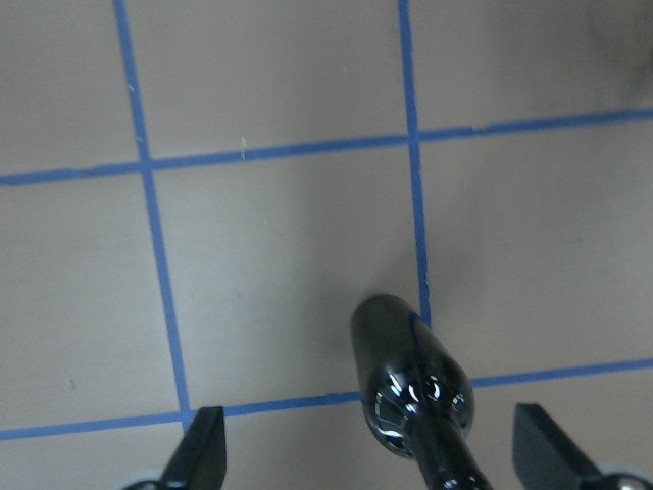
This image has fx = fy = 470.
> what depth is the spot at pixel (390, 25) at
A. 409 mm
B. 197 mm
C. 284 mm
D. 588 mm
A
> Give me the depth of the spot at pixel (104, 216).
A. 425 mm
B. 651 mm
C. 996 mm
A
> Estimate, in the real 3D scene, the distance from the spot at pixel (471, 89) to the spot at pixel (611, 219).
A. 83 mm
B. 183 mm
B
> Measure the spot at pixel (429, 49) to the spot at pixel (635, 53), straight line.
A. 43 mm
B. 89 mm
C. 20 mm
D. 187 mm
D
